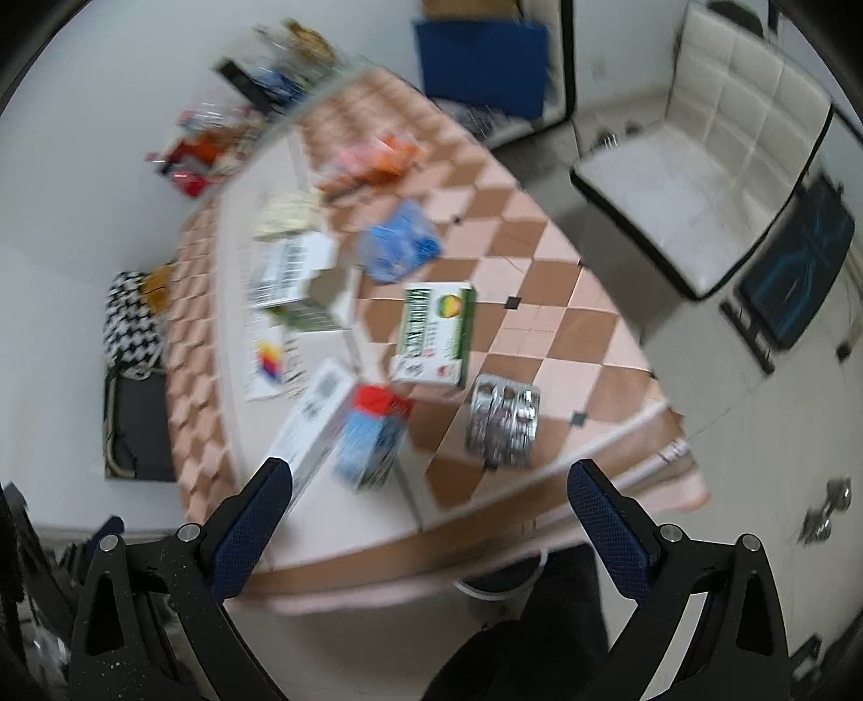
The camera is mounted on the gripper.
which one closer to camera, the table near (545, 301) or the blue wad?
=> The table, by the look of it.
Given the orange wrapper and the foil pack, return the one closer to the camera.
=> The foil pack is in front.
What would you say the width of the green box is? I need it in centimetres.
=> It's about 6.8 cm across.
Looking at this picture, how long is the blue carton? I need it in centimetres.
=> Somewhere around 8.9 cm.
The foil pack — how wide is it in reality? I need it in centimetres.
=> It measures about 5.9 cm.
